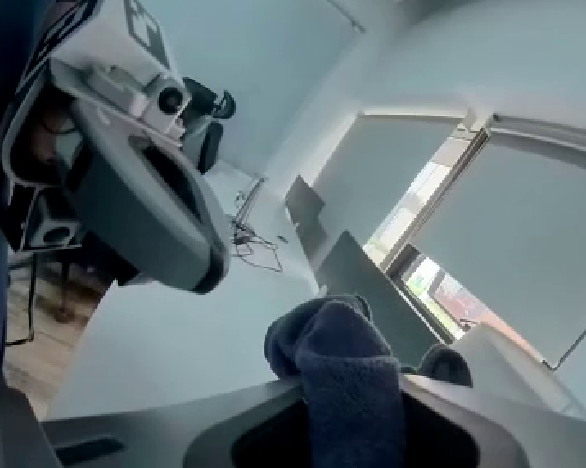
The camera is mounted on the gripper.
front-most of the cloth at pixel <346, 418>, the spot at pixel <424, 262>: cloth at pixel <346, 418>
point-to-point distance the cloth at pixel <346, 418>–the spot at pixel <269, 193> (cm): 213.7
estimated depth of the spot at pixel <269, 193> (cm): 215.4
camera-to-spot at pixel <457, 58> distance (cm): 100.5
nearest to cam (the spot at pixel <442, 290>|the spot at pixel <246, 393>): spot at pixel <246, 393>
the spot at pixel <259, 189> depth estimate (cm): 102.3
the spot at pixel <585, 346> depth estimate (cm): 20.9
